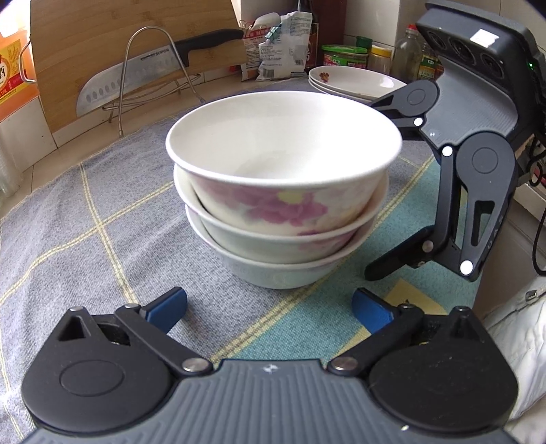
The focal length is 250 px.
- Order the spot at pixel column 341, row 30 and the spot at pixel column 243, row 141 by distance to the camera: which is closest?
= spot at pixel column 243, row 141
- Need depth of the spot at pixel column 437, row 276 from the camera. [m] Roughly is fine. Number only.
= 0.15
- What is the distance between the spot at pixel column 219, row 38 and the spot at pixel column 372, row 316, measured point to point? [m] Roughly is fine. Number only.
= 0.43
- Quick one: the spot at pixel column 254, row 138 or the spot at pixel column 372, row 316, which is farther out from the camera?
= spot at pixel column 254, row 138
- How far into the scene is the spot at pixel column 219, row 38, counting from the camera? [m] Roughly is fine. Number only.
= 0.32
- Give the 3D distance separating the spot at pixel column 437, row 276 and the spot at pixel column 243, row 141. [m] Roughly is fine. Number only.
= 0.17
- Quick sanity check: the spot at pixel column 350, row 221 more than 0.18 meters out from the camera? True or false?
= false
